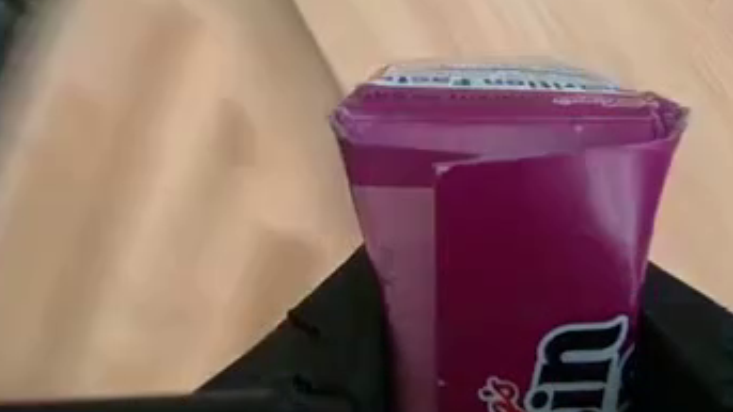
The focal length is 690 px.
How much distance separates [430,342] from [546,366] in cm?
1.2

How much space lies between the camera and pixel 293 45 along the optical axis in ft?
1.379

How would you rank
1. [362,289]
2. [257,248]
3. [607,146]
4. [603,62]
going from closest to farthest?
1. [607,146]
2. [362,289]
3. [603,62]
4. [257,248]

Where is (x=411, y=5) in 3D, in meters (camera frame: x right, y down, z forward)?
(0.025, -0.109, 0.369)

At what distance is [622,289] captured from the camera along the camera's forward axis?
6.7 cm

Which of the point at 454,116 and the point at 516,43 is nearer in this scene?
the point at 454,116

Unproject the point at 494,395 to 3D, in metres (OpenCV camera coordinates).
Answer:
(0.013, 0.019, 0.070)

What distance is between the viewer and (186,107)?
0.425 meters

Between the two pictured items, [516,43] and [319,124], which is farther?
[319,124]

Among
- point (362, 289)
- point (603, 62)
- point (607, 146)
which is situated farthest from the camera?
point (603, 62)

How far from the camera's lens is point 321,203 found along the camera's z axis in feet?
1.340

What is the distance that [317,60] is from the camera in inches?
16.43

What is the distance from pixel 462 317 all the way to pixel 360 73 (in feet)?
1.019

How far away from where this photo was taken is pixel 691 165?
0.340m

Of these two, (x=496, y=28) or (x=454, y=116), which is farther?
(x=496, y=28)

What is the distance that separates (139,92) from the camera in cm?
43.0

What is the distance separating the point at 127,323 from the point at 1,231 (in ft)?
0.318

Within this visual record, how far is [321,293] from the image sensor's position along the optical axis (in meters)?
0.084

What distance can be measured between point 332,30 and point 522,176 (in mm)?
324

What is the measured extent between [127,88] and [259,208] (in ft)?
0.370

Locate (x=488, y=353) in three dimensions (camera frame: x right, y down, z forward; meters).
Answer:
(0.012, 0.015, 0.069)

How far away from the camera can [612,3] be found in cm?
35.4

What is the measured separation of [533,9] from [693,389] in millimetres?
328
